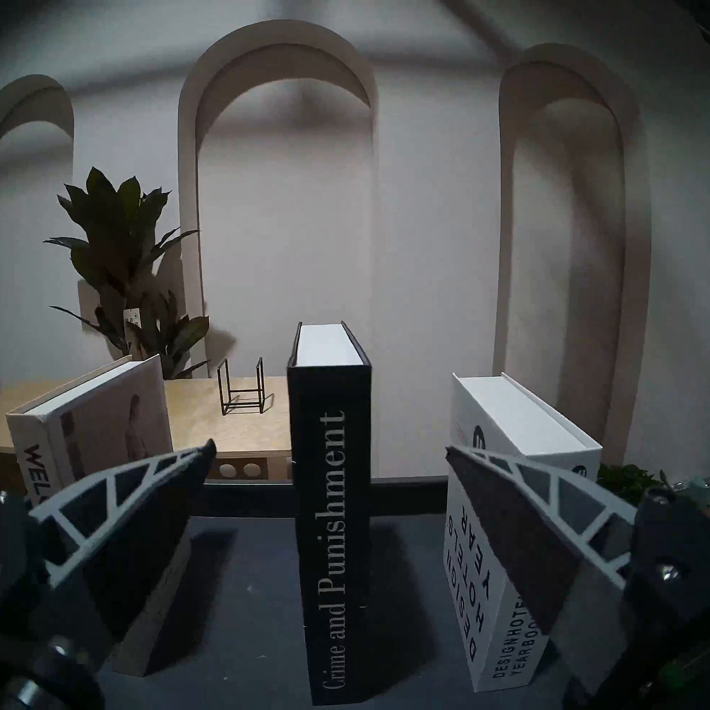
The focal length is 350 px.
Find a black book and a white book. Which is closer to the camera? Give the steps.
Black book: pixel (328, 370), depth ≈ 16.3 cm
White book: pixel (105, 420), depth ≈ 24.0 cm
Depths: 16.3 < 24.0
Closer: black book
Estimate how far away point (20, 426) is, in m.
0.176
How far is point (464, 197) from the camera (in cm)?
137.3
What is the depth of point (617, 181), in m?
1.549
